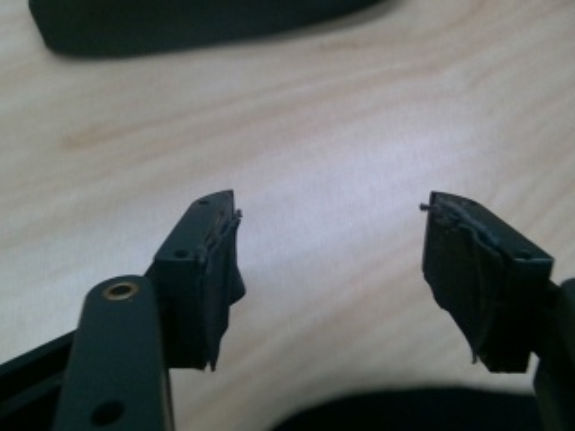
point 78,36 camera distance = 16.9 cm
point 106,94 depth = 16.2 cm
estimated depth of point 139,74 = 16.6 cm
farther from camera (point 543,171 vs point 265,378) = Point 543,171
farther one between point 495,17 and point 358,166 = Point 495,17
